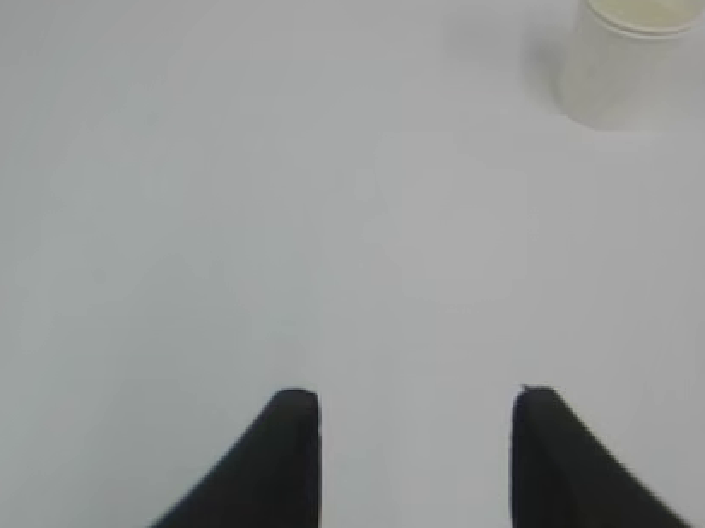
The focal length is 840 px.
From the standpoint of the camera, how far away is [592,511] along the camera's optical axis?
85 millimetres

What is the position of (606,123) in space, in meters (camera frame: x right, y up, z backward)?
(0.156, 0.086, -0.508)

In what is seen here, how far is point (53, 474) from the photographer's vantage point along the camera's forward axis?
1.190ft

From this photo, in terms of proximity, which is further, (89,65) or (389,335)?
(89,65)

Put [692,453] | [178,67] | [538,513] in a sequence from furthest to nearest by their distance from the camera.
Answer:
[178,67] → [692,453] → [538,513]

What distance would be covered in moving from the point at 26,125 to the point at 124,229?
93 mm

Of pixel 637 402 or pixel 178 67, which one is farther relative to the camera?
pixel 178 67

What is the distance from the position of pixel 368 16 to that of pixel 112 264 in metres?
0.249

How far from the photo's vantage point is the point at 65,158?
465 millimetres

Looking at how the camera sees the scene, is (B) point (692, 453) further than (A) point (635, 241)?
No

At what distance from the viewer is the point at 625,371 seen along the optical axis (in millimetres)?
411

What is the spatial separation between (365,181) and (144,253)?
4.93 inches

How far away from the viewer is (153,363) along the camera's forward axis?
0.396 m

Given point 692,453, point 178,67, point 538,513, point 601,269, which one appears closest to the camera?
point 538,513

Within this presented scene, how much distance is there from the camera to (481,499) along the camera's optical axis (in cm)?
36.8

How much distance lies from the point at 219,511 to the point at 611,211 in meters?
0.422

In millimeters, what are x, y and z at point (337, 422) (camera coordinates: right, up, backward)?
(-6, -72, -385)

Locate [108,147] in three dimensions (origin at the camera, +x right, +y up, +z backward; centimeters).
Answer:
(-13.4, 6.4, -47.1)

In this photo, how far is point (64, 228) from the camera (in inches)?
17.22

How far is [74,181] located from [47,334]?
0.306 ft

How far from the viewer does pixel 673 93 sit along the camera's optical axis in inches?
21.17

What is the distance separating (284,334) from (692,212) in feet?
0.810

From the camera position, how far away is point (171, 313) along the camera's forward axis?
412mm
